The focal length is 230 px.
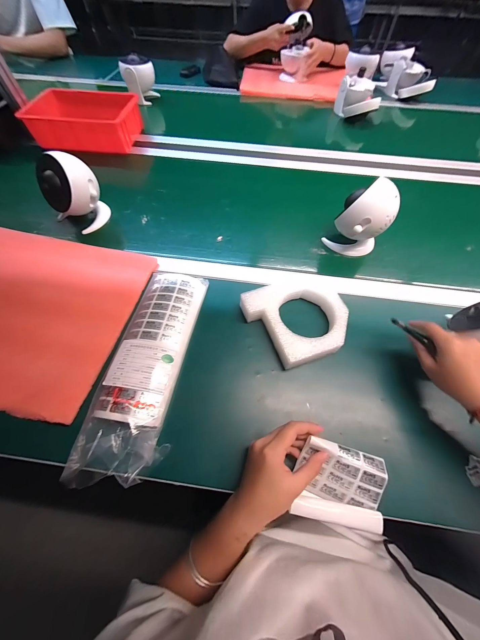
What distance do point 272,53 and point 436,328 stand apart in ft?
4.472

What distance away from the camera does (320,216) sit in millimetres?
593

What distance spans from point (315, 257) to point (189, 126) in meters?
0.994

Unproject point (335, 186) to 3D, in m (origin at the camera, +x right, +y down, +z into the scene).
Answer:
(0.278, -0.391, 0.674)

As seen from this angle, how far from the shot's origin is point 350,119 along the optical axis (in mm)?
861

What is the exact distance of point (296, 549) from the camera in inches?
10.91

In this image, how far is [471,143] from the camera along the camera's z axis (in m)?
0.913

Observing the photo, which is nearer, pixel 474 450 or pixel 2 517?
pixel 474 450

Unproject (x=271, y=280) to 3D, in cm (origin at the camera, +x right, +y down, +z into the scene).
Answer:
(6.5, -8.1, 47.5)

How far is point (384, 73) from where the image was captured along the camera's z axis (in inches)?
39.26

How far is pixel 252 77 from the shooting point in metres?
1.000

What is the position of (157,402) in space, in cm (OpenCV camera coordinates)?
(-12.1, 12.1, 33.9)

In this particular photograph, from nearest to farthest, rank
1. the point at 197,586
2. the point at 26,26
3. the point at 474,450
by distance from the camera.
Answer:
the point at 197,586 < the point at 474,450 < the point at 26,26

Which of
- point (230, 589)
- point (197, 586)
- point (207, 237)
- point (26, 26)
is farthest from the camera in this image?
point (26, 26)

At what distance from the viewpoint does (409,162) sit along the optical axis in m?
0.699

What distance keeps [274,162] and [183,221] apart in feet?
1.187

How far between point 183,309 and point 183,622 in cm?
37.5

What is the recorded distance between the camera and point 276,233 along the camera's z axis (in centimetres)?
55.3

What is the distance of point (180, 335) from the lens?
390mm

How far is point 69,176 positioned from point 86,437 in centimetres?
48.5

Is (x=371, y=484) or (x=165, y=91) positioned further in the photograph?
(x=165, y=91)

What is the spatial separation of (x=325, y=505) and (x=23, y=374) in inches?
20.43

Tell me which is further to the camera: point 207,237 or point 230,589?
point 207,237
